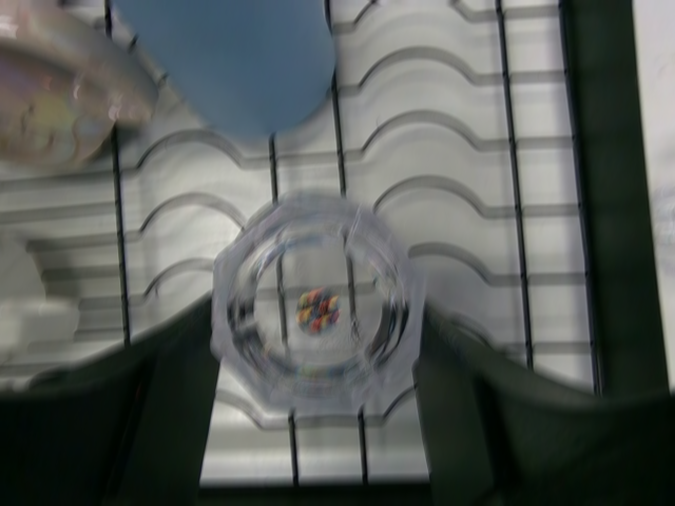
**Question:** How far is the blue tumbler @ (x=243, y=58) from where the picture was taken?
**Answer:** 15.5cm

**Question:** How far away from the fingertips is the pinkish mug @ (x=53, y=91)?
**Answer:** 15.6cm

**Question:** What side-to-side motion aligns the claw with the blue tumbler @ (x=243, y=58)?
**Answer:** Left: 3.0cm

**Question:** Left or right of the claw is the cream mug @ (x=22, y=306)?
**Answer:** Left

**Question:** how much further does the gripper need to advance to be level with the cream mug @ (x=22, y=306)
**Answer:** 2.4cm

